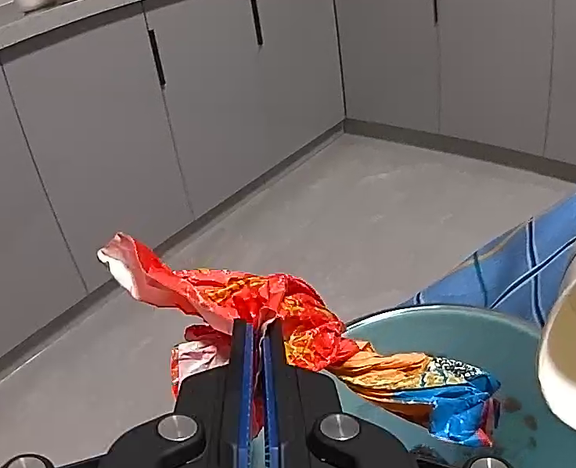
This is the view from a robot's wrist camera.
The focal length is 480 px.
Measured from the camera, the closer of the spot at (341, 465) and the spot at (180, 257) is the spot at (341, 465).
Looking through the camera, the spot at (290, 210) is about 157 cm away.
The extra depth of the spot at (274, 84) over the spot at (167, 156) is 27 cm.
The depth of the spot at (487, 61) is 146 cm.
